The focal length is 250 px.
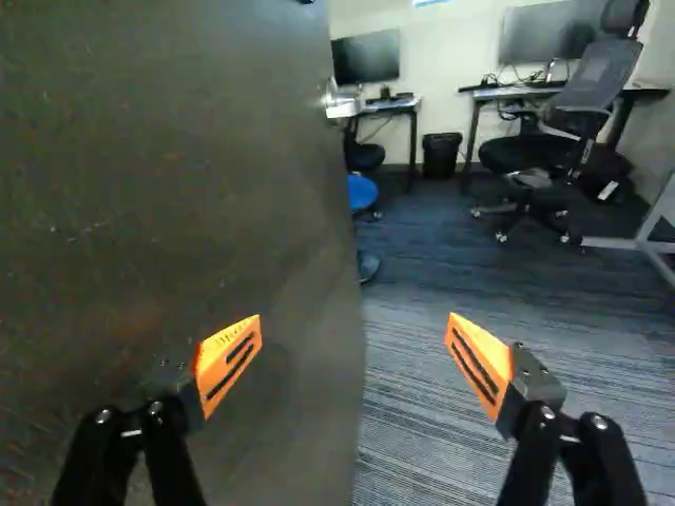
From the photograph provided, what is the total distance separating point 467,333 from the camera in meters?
0.15

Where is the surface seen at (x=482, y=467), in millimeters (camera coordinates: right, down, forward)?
(432, 652, 790)

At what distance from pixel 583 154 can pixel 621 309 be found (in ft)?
2.64

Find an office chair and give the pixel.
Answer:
(559,127)

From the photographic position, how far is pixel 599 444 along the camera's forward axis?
0.09 metres

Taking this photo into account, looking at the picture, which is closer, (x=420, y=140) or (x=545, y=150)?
(x=545, y=150)

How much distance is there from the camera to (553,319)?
3.833ft

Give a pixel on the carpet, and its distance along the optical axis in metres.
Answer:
(422,412), 0.939 metres

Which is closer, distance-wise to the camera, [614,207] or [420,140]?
[614,207]

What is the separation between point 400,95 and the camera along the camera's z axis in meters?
2.47

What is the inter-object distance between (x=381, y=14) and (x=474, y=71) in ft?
3.16

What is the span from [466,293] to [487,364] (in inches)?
53.96

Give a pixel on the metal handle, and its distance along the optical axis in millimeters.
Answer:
(340, 103), 433 millimeters

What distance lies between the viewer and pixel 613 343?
1.04 metres

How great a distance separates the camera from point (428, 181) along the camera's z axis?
2619 millimetres

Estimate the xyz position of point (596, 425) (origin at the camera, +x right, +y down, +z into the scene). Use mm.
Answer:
(99, 64, 97)

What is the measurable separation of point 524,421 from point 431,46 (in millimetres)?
2934

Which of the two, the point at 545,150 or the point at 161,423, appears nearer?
the point at 161,423

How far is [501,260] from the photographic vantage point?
1534 mm

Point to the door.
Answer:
(191, 201)

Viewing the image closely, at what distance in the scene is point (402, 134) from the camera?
107.45 inches
